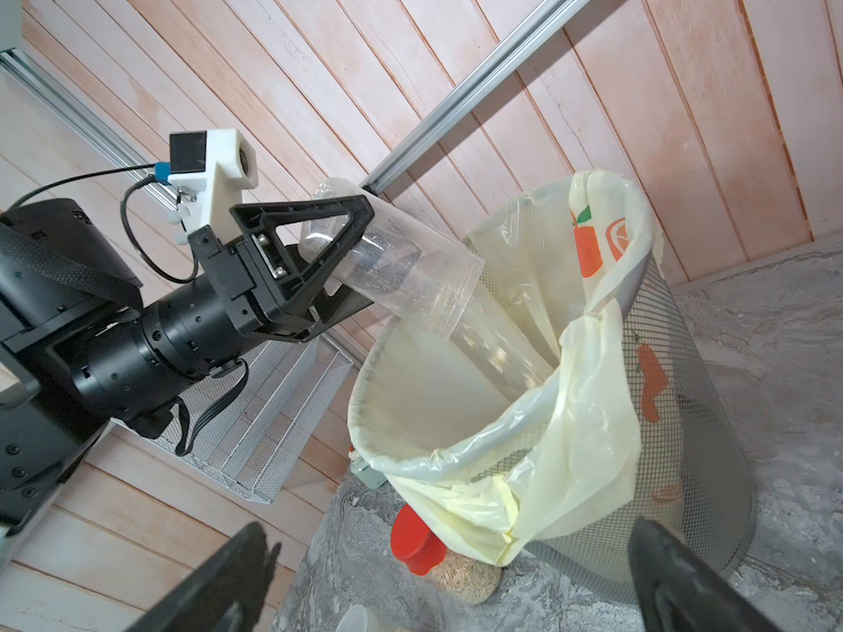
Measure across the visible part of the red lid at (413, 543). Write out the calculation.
Real span: about 6.5 cm
Endpoints: (394, 522), (433, 566)
Span in the image = sqrt((433 - 394)^2 + (566 - 522)^2) = 59 px
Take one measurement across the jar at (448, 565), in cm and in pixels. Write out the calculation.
Real span: about 13.4 cm
Endpoints: (393, 527), (491, 594)
Span in the image = sqrt((491 - 393)^2 + (594 - 527)^2) = 119 px
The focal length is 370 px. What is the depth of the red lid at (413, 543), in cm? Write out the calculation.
Distance = focal length * real span / span in the image = 370 * 6.5 / 59 = 40.8 cm
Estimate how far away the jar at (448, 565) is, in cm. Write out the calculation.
Distance = focal length * real span / span in the image = 370 * 13.4 / 119 = 41.7 cm
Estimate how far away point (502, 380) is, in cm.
41.7
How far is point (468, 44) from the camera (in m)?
0.472
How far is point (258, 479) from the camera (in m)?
0.693
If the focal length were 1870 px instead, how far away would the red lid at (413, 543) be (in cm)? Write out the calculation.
Distance = focal length * real span / span in the image = 1870 * 6.5 / 59 = 206.0 cm
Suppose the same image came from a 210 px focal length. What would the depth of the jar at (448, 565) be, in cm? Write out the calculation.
Distance = focal length * real span / span in the image = 210 * 13.4 / 119 = 23.6 cm
